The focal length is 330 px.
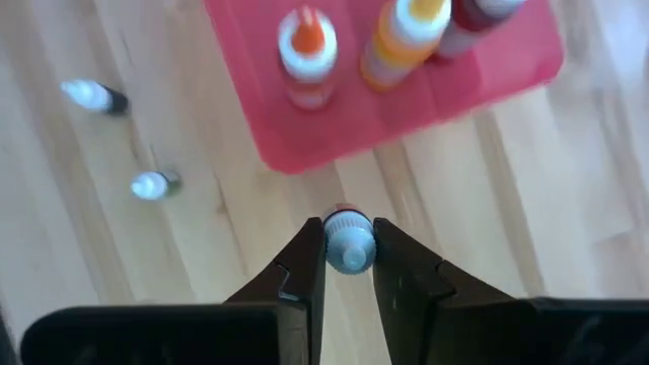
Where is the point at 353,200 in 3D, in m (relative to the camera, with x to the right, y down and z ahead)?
(0.023, 0.014, 0.254)

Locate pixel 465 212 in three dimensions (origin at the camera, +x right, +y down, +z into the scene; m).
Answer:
(0.112, 0.025, 0.258)

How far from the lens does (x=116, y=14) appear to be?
0.240 m

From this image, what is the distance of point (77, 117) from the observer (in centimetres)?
24.1

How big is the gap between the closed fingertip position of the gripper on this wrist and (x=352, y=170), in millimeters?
147

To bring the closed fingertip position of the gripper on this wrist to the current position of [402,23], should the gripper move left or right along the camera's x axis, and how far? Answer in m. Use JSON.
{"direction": "right", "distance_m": 0.027}

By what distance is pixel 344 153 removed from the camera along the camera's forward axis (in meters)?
0.252

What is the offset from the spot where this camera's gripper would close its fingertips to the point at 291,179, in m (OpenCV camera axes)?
(-0.035, -0.020, 0.142)

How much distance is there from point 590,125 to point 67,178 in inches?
16.05

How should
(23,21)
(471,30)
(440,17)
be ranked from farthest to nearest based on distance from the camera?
(23,21), (471,30), (440,17)

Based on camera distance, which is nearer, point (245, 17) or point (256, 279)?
point (256, 279)

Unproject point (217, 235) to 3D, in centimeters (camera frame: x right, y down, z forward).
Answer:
(-8.0, 4.1, 25.0)

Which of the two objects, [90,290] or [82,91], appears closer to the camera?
[82,91]

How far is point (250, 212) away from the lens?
0.250 meters

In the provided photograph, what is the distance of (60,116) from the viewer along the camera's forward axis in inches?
9.47

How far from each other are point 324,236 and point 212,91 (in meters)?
0.194

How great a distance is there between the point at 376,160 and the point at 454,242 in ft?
0.297

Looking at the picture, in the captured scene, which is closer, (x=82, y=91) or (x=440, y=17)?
(x=440, y=17)

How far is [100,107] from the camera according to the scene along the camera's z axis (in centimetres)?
21.6

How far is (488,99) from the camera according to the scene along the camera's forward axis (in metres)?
0.255

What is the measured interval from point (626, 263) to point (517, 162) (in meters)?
0.125

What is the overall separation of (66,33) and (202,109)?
11.2cm

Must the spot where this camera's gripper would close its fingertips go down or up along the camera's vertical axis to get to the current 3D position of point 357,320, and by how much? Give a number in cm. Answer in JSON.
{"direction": "down", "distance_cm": 9.1}

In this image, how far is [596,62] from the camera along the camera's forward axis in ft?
0.849

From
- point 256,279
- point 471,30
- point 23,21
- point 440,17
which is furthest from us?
point 23,21

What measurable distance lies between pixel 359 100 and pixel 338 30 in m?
0.055

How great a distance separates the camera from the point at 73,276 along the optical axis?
246 millimetres
